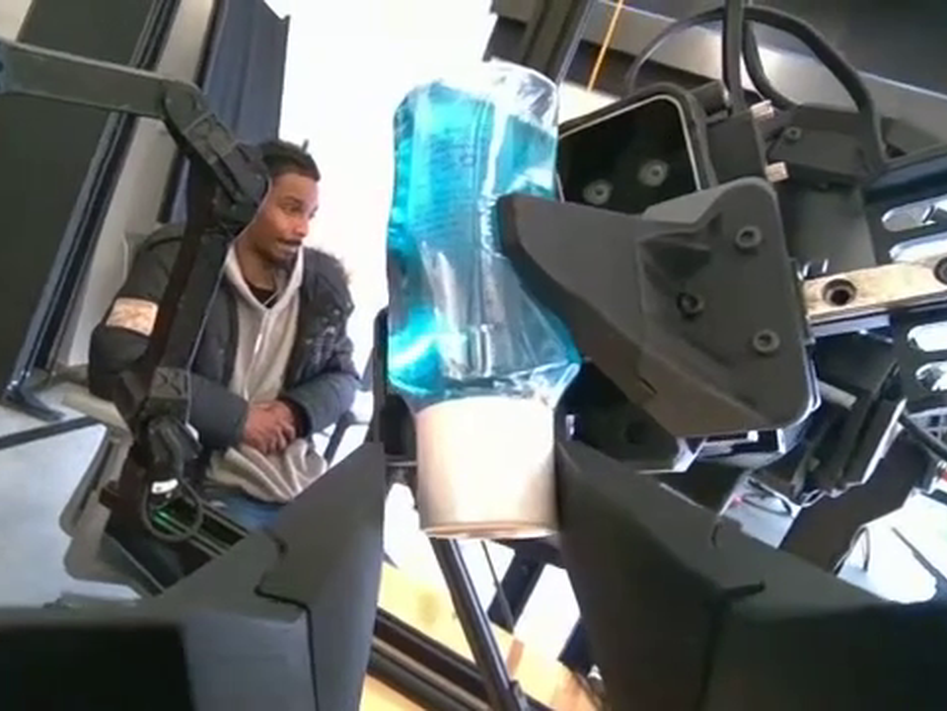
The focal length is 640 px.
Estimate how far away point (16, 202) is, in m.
2.402
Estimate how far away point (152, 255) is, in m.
1.317
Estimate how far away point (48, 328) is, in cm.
254.3
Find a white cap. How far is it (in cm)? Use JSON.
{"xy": [486, 435], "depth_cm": 9.5}
